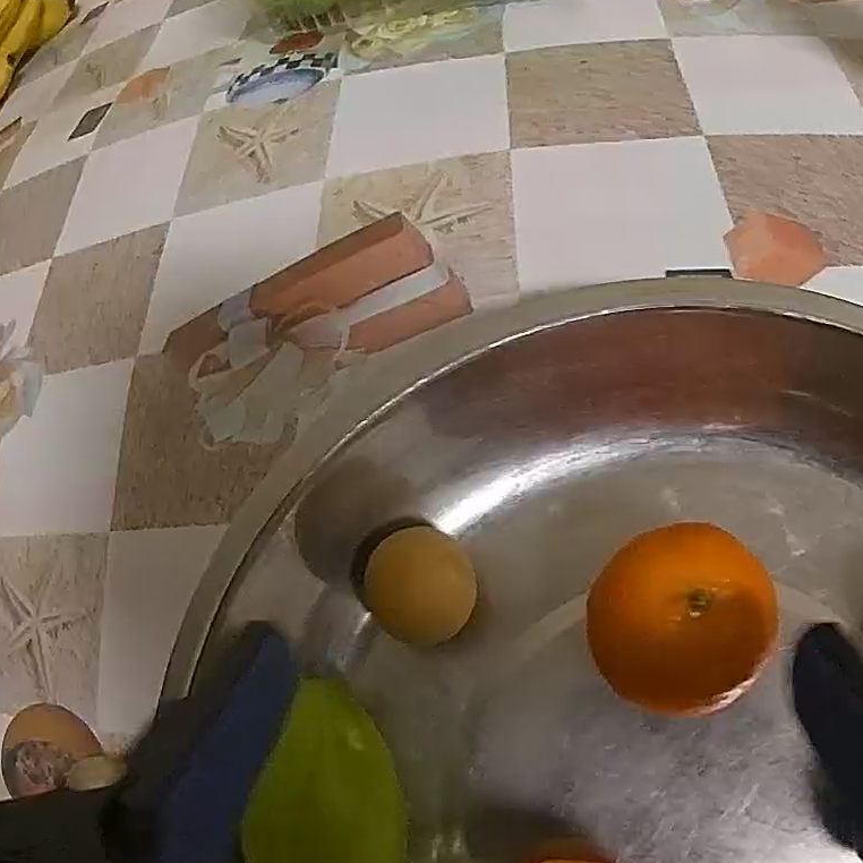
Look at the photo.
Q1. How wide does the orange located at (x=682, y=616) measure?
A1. ~3.8cm

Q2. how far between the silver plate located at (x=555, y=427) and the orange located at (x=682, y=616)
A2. ~6.1cm

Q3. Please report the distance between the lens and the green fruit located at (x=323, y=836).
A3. ~12.0cm

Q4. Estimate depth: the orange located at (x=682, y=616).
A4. ~12.7cm

